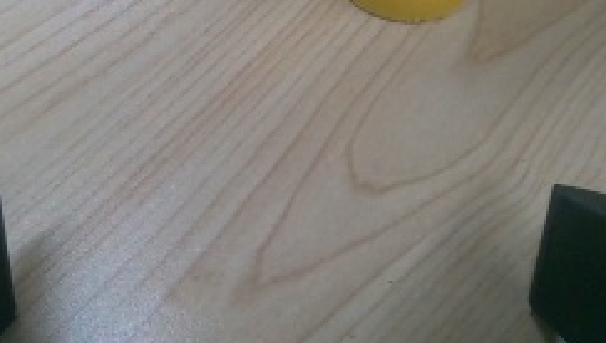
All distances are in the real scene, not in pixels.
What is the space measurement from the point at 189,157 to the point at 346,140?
33 mm

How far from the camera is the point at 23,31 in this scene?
116 millimetres

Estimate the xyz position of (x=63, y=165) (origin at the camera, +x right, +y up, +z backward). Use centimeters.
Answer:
(-4.9, 0.1, -10.4)

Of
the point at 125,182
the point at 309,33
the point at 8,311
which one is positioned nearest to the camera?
the point at 8,311

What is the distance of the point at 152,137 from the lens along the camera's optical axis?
10.9cm

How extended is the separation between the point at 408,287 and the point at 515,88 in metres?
0.053

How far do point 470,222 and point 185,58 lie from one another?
0.226 ft

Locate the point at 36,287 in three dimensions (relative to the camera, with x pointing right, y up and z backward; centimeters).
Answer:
(-4.9, -2.1, -9.3)

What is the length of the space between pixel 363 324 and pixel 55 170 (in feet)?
0.219

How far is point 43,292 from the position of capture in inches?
3.65

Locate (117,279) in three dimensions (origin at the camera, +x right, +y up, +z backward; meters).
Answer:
(-0.034, -0.020, -0.096)

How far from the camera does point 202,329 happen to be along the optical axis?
3.72 inches

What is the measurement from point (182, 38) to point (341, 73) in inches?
1.45

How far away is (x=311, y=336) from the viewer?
0.318 feet

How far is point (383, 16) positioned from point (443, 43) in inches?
0.58

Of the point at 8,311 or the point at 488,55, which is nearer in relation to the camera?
the point at 8,311

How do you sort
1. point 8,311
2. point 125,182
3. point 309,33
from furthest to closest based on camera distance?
1. point 309,33
2. point 125,182
3. point 8,311

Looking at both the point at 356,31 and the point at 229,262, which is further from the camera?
the point at 356,31

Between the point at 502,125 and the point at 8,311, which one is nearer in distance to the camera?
the point at 8,311

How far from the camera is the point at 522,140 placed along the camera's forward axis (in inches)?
4.78

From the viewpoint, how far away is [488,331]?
10.2 cm

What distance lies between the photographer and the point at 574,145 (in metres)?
0.122

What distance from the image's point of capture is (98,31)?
119mm
